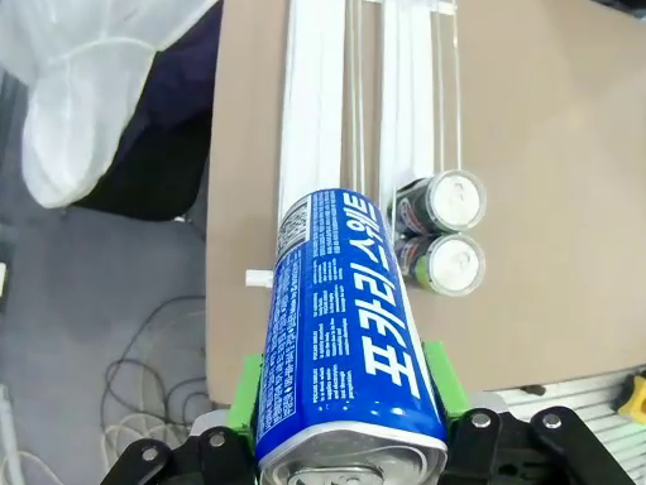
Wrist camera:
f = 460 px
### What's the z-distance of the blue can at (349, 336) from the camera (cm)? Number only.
11.8

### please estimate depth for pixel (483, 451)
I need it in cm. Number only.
8.7

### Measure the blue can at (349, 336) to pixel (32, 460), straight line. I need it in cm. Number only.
171.6

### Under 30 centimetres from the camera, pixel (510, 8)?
No.

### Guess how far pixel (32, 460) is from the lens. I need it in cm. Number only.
126.1

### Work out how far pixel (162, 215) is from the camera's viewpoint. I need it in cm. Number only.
108.2

